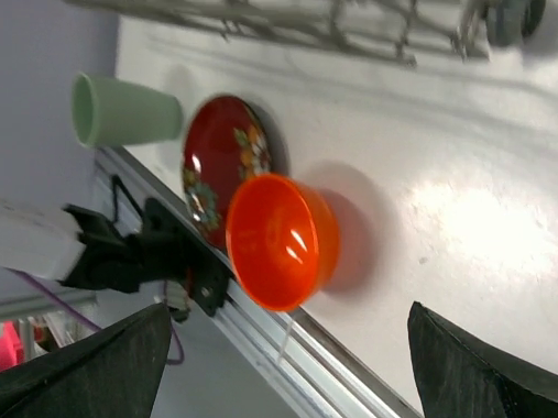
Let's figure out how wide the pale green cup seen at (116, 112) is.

6.6 centimeters

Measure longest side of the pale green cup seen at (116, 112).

12.2 centimeters

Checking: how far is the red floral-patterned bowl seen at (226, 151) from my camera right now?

45.4 centimeters

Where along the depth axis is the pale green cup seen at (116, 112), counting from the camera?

45.8 centimeters

